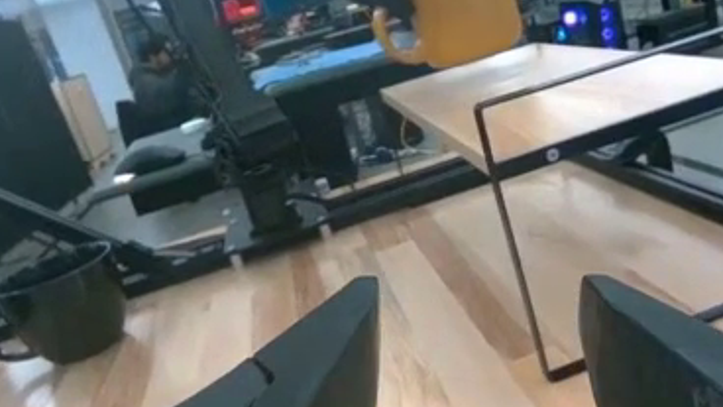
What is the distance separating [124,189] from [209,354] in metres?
0.597

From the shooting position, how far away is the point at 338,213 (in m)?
0.782

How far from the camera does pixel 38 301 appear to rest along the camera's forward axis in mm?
608

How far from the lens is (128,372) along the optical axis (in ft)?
1.913

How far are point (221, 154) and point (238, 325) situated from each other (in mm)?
232

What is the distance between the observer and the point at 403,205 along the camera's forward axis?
79.0 cm

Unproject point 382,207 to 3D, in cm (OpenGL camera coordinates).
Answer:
(2.7, -0.5, -78.8)

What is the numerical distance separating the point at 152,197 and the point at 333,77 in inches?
14.36

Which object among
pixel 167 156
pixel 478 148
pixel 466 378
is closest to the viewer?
pixel 478 148

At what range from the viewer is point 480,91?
0.548 meters

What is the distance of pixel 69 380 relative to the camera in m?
0.602

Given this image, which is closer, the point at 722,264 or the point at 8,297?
the point at 722,264

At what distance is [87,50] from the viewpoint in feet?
14.325

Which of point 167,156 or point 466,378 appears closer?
point 466,378

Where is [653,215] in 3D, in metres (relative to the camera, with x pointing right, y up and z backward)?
(0.265, -0.011, -0.557)

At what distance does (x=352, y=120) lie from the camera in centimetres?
114.1

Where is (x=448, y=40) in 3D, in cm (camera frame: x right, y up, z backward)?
(8.2, 15.2, -58.6)

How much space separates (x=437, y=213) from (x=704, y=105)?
1.295 feet

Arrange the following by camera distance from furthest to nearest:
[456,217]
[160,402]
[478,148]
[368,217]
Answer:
[368,217]
[456,217]
[160,402]
[478,148]

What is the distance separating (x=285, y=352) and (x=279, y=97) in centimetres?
105.6

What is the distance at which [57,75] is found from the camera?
434.5 centimetres

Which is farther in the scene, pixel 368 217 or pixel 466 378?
pixel 368 217

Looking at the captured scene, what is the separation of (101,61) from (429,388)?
449.2 centimetres
